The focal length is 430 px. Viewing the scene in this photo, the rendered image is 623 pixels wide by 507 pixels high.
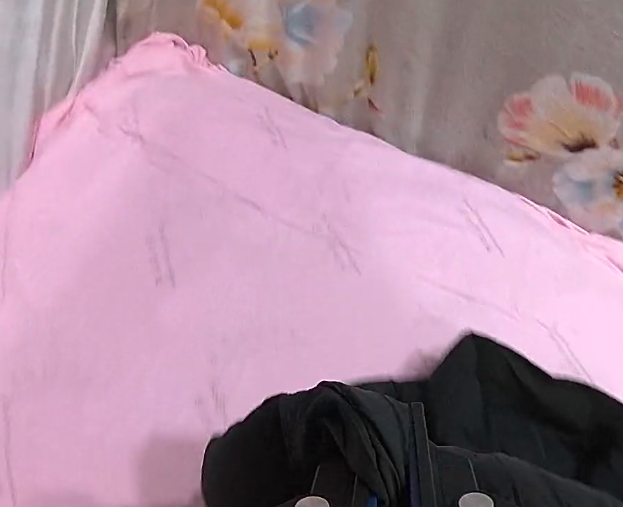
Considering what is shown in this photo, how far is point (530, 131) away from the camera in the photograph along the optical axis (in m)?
0.587

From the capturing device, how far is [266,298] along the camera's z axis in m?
0.476

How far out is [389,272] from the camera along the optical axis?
0.537 m

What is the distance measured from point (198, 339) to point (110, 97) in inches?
16.50

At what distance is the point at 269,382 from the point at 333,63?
0.495m

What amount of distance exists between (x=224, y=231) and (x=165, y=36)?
457 millimetres

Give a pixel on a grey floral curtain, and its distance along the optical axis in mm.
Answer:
(536, 19), 455 mm

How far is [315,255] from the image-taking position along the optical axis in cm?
53.5

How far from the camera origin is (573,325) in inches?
20.21

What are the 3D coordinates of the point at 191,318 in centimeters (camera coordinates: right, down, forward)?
(-12.7, 6.4, 43.9)

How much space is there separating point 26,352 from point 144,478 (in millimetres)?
187

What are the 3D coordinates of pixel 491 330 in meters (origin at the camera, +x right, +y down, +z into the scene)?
(0.221, 0.094, 0.496)

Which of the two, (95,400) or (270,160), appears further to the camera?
(270,160)

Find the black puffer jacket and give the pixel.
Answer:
(536,440)

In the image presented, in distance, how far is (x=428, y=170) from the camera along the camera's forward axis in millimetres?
667

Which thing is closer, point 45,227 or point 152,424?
point 152,424

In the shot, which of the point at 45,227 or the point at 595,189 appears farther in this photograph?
the point at 595,189

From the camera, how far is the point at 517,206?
0.659 meters

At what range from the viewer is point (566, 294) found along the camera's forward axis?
0.545m
